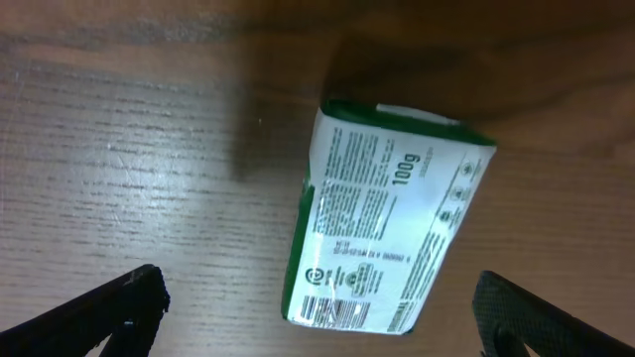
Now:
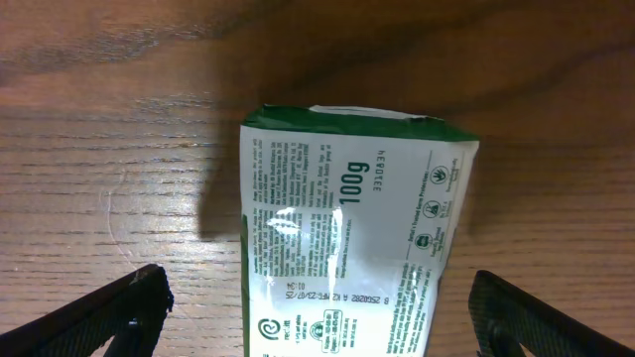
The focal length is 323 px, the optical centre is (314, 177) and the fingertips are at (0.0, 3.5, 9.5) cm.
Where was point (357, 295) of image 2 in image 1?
[388, 253]
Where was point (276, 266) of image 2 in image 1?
[331, 227]
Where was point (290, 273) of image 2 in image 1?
[340, 233]
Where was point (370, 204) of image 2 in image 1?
[414, 186]
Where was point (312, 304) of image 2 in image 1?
[351, 259]
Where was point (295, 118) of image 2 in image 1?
[369, 115]
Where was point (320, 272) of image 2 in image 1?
[363, 234]
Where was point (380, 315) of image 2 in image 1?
[401, 270]
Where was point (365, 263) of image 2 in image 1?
[399, 230]
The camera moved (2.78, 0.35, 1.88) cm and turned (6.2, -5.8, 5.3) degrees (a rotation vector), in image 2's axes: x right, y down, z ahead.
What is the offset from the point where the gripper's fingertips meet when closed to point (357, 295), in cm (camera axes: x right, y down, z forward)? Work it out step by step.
In image 1: (388, 253)
Lens distortion: small
Corrected for the turn = (388, 253) rotated by (-6.2, 5.8, -5.3) degrees = (435, 285)
Parallax in x = 435 − 357 = 78 px
Pixels from centre = 435 − 314 = 121 px
Depth = (focal length × move right − pixels from centre × move ahead) ÷ parallax = (323 × 2.78 − 121 × 1.88) ÷ 78 = (897.94 − 227.48) ÷ 78 = 670.46 ÷ 78 = 8.6 cm
Right of the camera = (x − centre x) × depth ÷ focal length = (357 − 314) × 8.6 ÷ 323 = 1.1 cm
Down from the camera = (y − centre y) × depth ÷ focal length = (295 − 177) × 8.6 ÷ 323 = 3.1 cm
Offset = (right, down, depth) − fingertips = (1.1, 3.1, 8.6) − (0.0, 3.5, 9.5) = (1.1, -0.4, -0.9) cm
Between the fingers? yes
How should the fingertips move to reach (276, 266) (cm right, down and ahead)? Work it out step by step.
In image 1: (331, 227)
Lens distortion: small
Corrected for the turn = (331, 227) rotated by (-6.2, 5.8, -5.3) degrees = (371, 261)
Parallax in x = 371 − 276 = 95 px
Pixels from centre = 371 − 314 = 57 px
Depth = (focal length × move right − pixels from centre × move ahead) ÷ parallax = (323 × 2.78 − 57 × 1.88) ÷ 95 = (897.94 − 107.16) ÷ 95 = 790.78 ÷ 95 = 8.3 cm
Right of the camera = (x − centre x) × depth ÷ focal length = (276 − 314) × 8.3 ÷ 323 = -1.0 cm
Down from the camera = (y − centre y) × depth ÷ focal length = (266 − 177) × 8.3 ÷ 323 = 2.3 cm
Offset = (right, down, depth) − fingertips = (-1.0, 2.3, 8.3) − (0.0, 3.5, 9.5) = (-1.0, -1.2, -1.2) cm
Between the fingers? maybe
